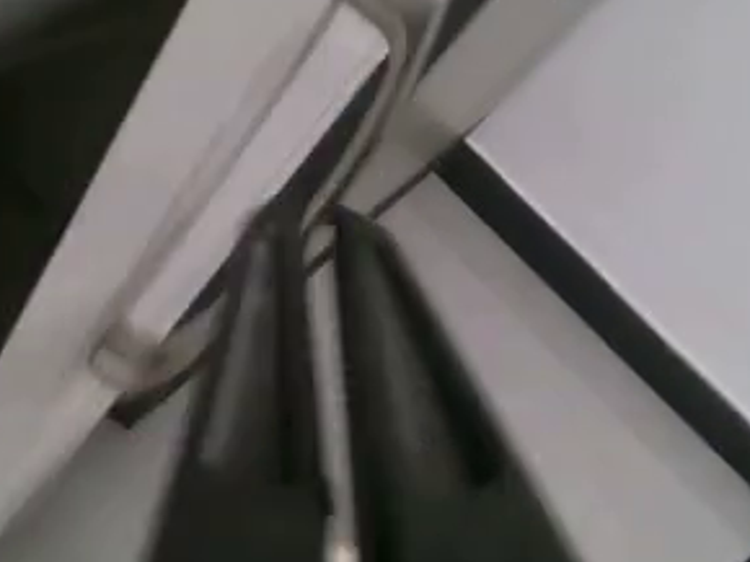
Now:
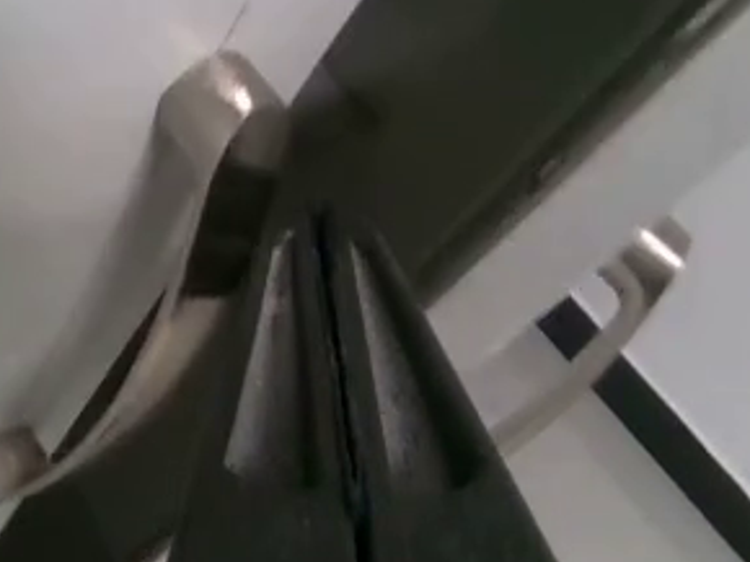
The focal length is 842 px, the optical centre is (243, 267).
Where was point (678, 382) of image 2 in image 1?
[576, 226]
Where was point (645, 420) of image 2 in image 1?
[547, 267]
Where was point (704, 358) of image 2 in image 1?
[600, 201]
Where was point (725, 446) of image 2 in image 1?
[622, 284]
